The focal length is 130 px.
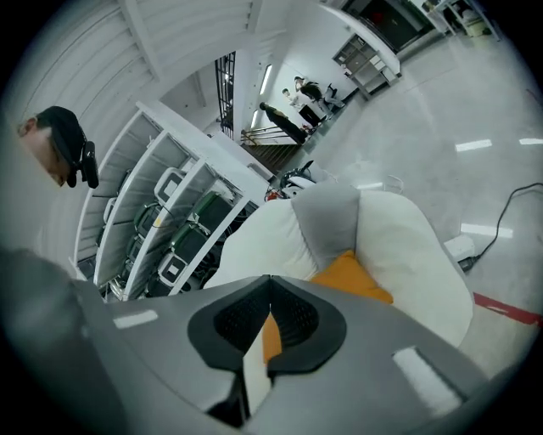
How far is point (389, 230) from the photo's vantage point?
0.761 feet

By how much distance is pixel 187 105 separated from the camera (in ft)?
13.317

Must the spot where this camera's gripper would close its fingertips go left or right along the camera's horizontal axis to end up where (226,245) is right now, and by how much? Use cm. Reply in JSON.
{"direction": "left", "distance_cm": 22.2}

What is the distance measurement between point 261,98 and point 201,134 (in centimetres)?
453.8

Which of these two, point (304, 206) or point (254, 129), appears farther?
point (254, 129)

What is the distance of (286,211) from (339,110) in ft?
11.476

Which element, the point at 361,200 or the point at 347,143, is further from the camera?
the point at 347,143

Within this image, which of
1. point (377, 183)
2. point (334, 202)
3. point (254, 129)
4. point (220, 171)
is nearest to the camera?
point (334, 202)

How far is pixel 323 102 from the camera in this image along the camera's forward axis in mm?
2544

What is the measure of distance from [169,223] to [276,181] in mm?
2778

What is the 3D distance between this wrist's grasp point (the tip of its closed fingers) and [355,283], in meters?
0.236

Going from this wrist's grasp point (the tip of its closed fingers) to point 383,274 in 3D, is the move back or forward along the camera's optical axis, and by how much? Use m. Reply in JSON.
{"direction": "forward", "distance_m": 0.092}

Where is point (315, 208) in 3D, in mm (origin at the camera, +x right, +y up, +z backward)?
(149, 12, -430)

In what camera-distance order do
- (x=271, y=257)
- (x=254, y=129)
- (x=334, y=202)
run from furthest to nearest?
(x=254, y=129) > (x=271, y=257) > (x=334, y=202)

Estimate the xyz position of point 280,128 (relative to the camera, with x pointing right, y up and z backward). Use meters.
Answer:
(0.258, 2.536, -3.502)

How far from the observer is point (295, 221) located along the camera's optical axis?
0.501m

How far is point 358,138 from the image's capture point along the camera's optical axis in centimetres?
163.5

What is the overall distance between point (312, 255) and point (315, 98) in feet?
13.058

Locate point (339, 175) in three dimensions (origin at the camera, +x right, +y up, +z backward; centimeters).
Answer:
(89.1, 48.1, -153.7)

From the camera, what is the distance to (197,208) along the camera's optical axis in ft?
2.999

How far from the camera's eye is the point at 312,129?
3.766m

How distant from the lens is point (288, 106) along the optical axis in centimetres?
377.4

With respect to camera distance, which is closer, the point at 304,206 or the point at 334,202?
the point at 334,202

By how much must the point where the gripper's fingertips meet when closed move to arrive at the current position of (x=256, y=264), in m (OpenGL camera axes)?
(-0.058, -0.170, -0.414)

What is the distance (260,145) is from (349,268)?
5.782m

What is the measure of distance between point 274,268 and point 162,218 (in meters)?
0.861

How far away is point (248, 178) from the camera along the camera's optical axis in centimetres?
133.5
